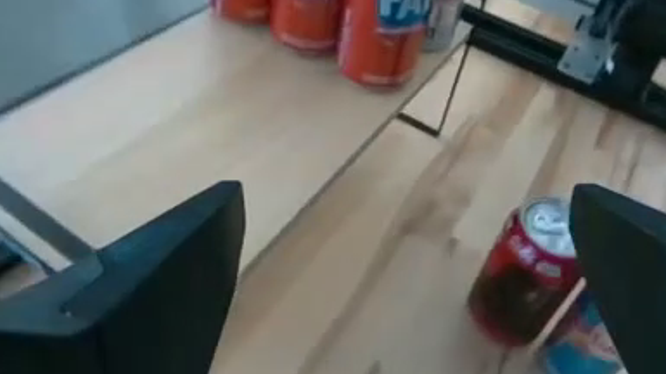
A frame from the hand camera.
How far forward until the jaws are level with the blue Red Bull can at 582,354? The blue Red Bull can at 582,354: 21.9 cm.
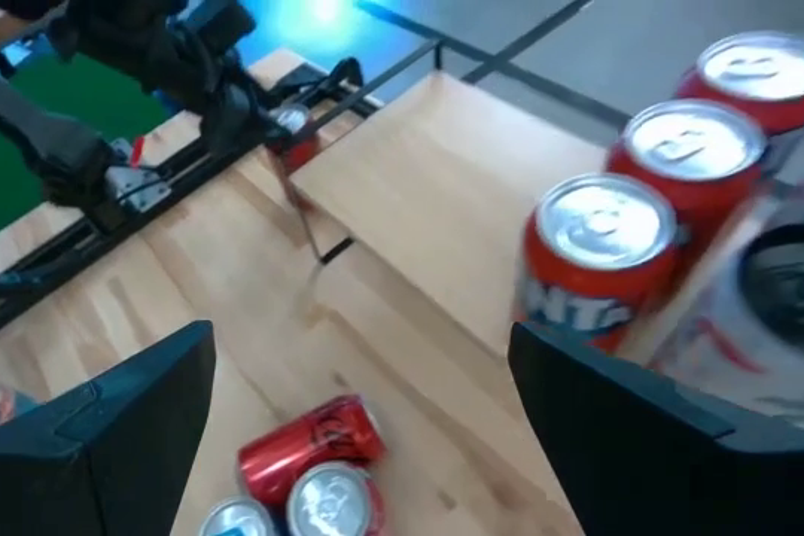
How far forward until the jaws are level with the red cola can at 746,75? The red cola can at 746,75: 17.0 cm.
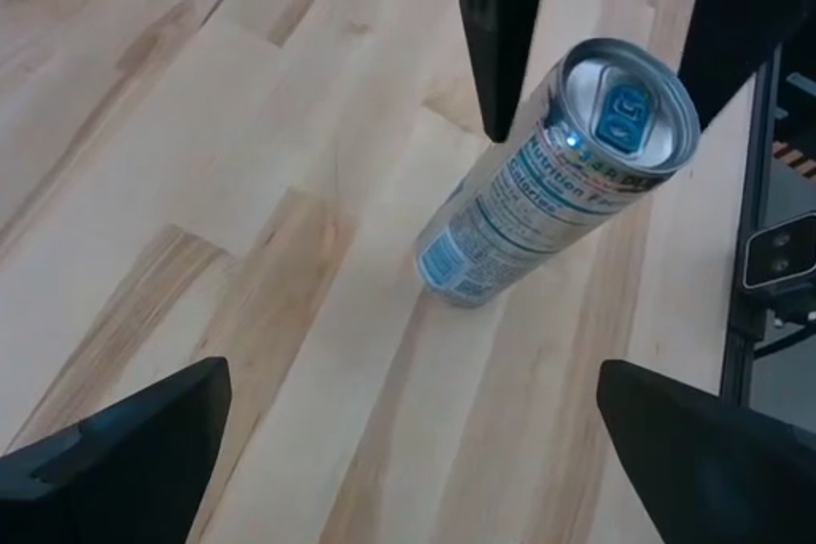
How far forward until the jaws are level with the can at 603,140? The can at 603,140: 6.7 cm.
